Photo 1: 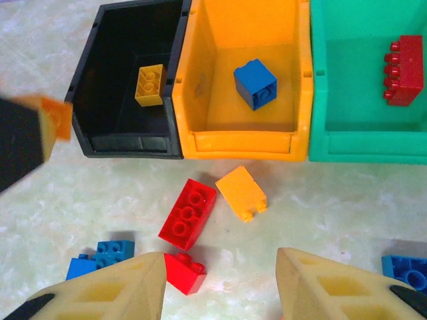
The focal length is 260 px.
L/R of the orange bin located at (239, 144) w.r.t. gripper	Right.
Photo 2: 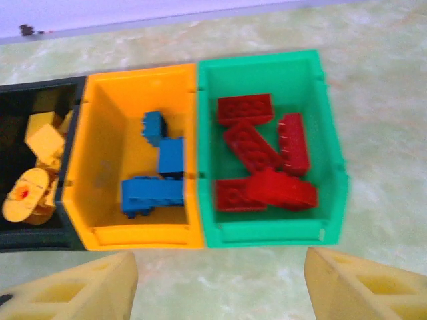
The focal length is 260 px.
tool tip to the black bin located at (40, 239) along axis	135 millimetres.
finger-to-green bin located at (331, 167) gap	155 millimetres.
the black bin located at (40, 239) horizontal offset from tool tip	Left: 180 millimetres.
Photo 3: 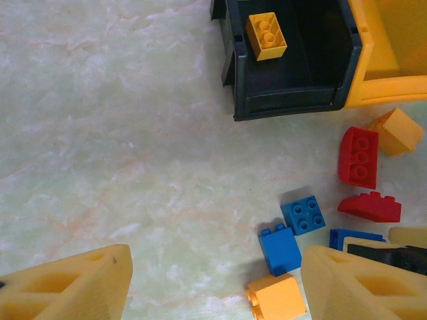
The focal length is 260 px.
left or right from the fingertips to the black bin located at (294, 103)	Right.
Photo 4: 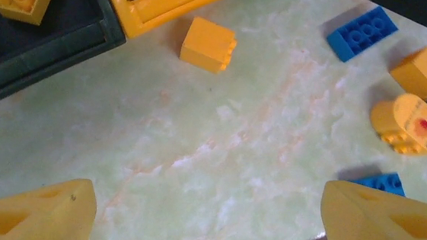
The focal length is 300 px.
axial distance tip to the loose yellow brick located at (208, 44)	172 millimetres.
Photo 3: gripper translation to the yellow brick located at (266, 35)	Right: 54 millimetres, up: 51 millimetres and forward: 262 millimetres.
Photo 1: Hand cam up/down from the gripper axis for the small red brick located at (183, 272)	Down.
